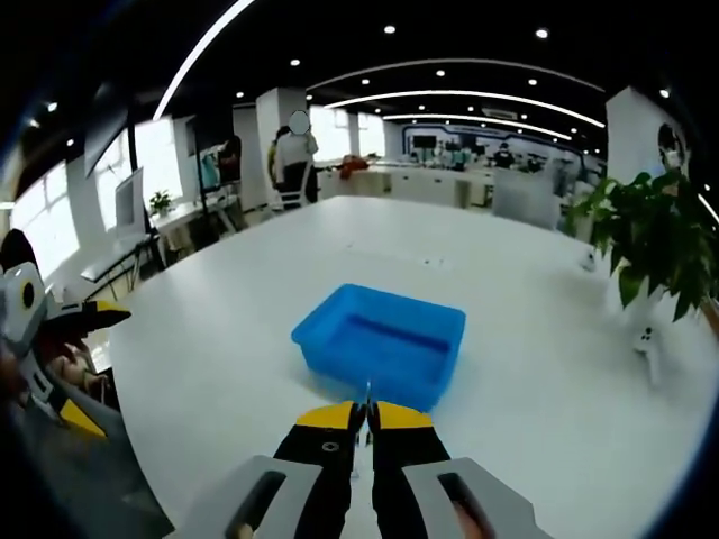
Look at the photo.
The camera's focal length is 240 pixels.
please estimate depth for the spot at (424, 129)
494 cm.

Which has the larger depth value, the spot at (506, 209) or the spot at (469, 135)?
The spot at (469, 135).

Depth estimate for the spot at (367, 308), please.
32 cm.

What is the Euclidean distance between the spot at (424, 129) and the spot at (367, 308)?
630 cm.

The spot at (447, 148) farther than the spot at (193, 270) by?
393 cm.

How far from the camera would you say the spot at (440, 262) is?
49 cm.

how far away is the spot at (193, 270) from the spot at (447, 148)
551 cm.

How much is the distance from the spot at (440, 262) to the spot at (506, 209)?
114 cm.

